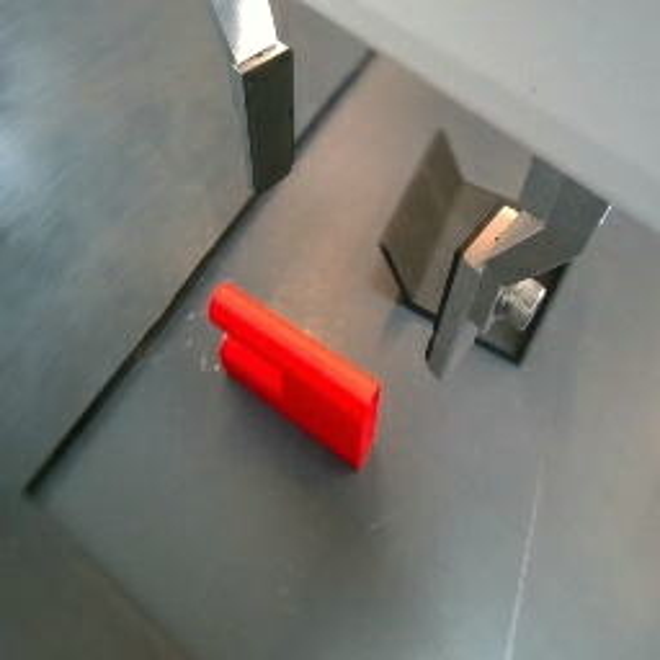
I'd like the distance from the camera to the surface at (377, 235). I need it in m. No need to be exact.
0.33 m
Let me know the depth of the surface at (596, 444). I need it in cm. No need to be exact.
24 cm
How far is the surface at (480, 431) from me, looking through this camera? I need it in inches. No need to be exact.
10 in
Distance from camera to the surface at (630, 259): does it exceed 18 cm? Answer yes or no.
yes
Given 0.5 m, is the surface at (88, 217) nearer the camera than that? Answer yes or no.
yes
